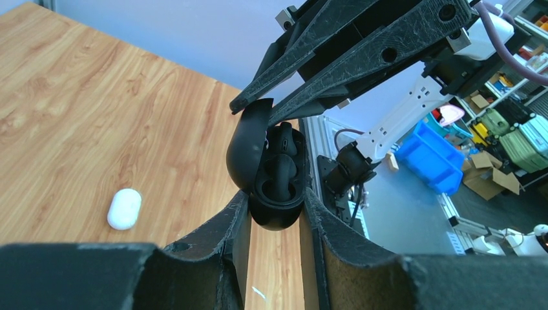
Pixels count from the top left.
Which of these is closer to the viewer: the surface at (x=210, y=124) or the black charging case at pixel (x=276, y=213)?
The black charging case at pixel (x=276, y=213).
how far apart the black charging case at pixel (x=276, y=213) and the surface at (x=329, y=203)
57.2 centimetres.
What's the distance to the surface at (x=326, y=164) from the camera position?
75.4 centimetres.
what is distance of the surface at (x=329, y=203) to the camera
66.6 centimetres.
